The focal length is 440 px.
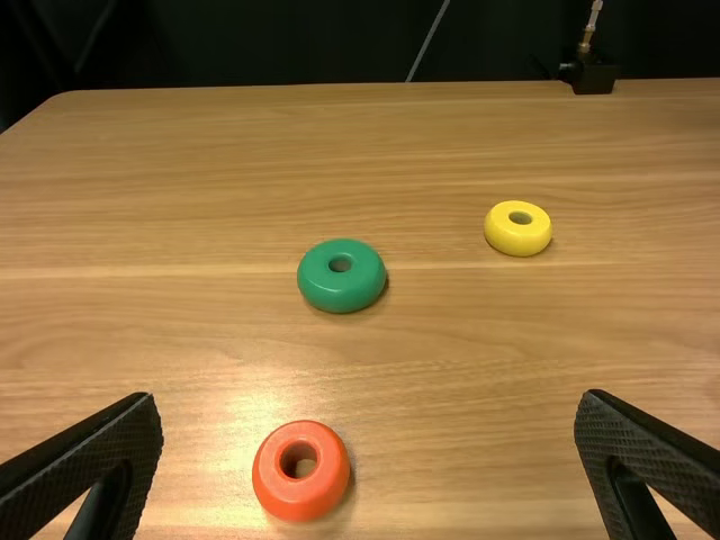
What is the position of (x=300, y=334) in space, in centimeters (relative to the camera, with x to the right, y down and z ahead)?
(-3.8, 4.1, 26.9)

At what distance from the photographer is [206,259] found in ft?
1.06

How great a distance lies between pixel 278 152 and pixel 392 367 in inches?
10.85

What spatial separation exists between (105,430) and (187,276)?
0.26m

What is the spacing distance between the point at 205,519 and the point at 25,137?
19.15 inches

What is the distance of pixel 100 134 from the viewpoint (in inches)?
18.84

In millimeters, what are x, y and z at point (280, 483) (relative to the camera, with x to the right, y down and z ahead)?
(-35, 91, 184)

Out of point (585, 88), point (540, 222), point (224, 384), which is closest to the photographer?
point (224, 384)

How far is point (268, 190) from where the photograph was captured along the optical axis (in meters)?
0.39

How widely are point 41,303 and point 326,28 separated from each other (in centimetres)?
46.3

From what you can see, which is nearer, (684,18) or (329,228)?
(329,228)

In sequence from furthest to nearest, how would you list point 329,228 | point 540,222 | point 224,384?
1. point 329,228
2. point 540,222
3. point 224,384

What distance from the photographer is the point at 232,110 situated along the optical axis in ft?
1.70

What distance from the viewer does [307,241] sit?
33.6 cm

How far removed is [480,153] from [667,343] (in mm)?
242

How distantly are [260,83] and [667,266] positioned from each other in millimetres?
534

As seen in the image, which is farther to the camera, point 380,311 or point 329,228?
point 329,228

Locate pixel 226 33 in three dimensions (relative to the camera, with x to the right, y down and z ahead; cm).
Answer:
(-18.0, -30.8, 57.1)

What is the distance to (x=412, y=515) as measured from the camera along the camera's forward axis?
0.19 meters

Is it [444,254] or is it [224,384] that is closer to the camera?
[224,384]

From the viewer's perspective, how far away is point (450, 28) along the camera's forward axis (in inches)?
22.31

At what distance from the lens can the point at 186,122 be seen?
49.6 centimetres

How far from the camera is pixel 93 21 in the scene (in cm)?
56.9
